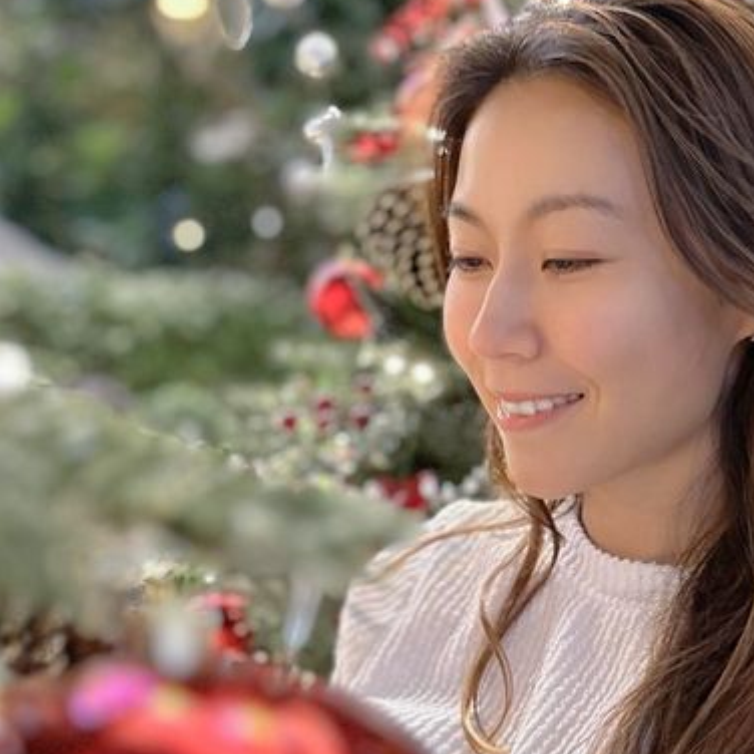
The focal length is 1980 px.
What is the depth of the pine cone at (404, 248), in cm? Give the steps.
Endpoints: (416, 176), (429, 308)
Actual size ~ 10.7 cm
Size in pixels = sqrt((429 - 416)**2 + (308 - 176)**2) = 133 px
Distance from the camera = focal length * actual size / size in pixels = 1980 * 10.7 / 133 = 159.3 cm
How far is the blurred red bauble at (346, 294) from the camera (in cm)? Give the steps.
Endpoints: (342, 257), (342, 341)
Actual size ~ 7.5 cm
Size in pixels = 341 - 257 = 84 px
Distance from the camera = focal length * actual size / size in pixels = 1980 * 7.5 / 84 = 176.8 cm
